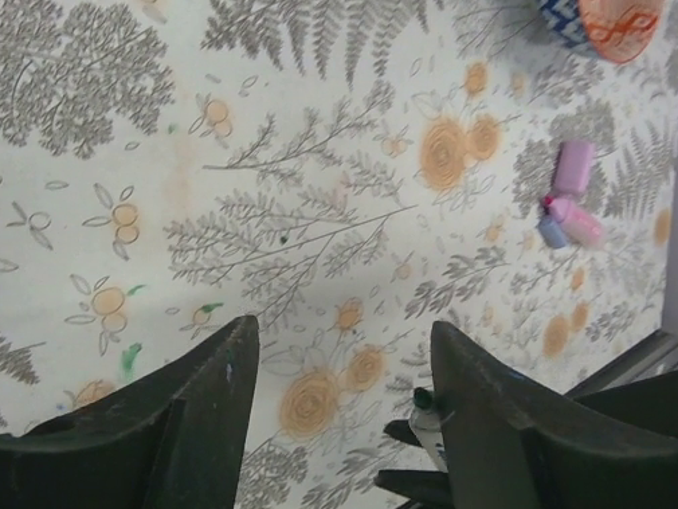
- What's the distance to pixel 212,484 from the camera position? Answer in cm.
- It's about 10.4 centimeters away.
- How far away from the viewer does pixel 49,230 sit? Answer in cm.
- About 20.3 centimeters from the camera.
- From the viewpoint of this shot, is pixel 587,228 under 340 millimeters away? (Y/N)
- N.
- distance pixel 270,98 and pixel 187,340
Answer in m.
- ~0.120 meters
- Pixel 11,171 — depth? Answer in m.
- Estimated at 0.192 meters.
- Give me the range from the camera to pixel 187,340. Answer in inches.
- It's about 9.6 inches away.
